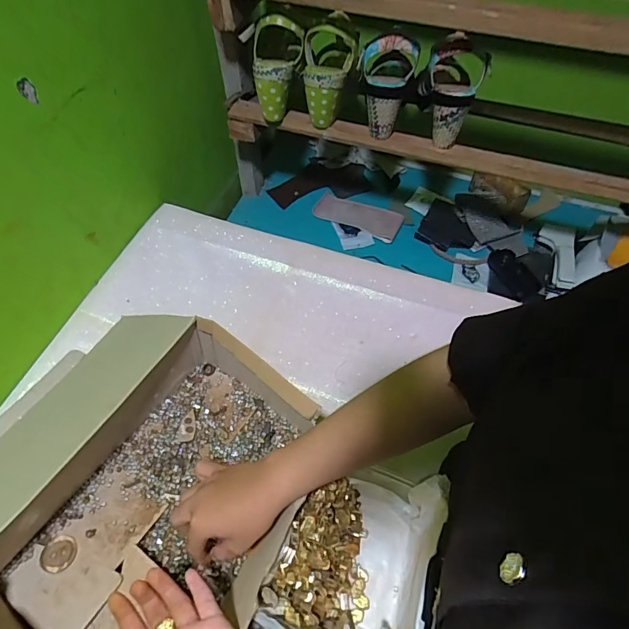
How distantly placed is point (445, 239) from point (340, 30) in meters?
0.429

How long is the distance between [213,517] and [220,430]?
0.141 metres

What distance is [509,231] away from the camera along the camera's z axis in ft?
2.838

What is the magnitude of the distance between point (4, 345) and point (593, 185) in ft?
2.687

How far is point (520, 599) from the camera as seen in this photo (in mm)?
188

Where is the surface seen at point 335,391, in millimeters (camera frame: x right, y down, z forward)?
(28, 103, 569)

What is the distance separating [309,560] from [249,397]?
202 mm

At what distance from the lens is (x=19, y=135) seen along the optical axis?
1.517 feet

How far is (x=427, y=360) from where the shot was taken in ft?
1.274

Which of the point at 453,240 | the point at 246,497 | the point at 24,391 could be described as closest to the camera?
the point at 246,497

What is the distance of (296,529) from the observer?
406 millimetres

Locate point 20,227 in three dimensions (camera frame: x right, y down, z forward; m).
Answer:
(-0.346, -0.102, 0.495)

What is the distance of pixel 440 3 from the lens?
18.73 inches

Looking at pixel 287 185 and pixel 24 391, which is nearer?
pixel 24 391

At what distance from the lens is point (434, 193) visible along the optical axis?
0.969m

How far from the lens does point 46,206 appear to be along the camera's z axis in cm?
52.1

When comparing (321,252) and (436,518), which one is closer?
(436,518)

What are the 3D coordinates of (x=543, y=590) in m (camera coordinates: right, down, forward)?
(0.098, 0.119, 0.182)

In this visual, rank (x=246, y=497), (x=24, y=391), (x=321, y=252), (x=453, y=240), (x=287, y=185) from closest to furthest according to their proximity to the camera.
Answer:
1. (x=246, y=497)
2. (x=24, y=391)
3. (x=321, y=252)
4. (x=453, y=240)
5. (x=287, y=185)

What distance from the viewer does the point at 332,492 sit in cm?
44.6

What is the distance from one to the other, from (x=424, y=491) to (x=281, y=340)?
0.272m

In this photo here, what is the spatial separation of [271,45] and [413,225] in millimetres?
429

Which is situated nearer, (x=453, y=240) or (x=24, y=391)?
(x=24, y=391)
